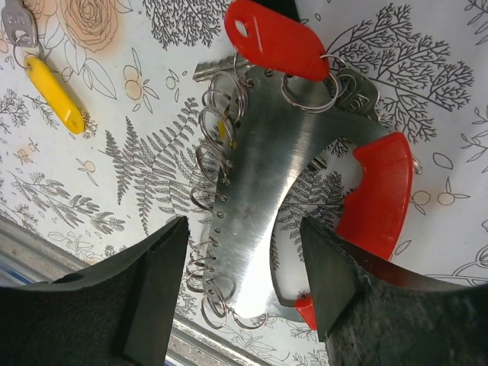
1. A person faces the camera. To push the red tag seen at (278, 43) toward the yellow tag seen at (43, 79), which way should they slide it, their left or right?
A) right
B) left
A
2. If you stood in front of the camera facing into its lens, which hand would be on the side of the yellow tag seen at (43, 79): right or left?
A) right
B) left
A
